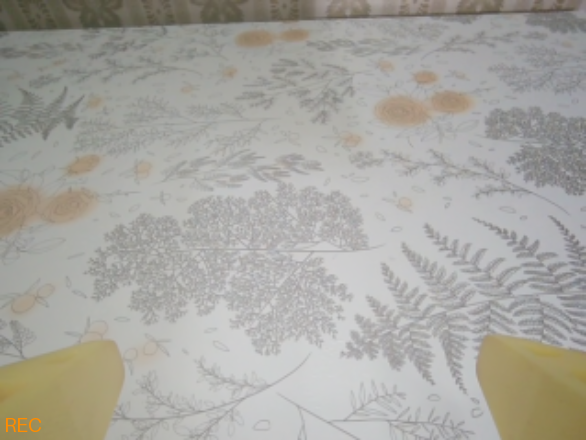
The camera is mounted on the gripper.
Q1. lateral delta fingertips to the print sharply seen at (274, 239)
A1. left by 1.2 cm

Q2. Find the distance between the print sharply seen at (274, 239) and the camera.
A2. 20.3 cm

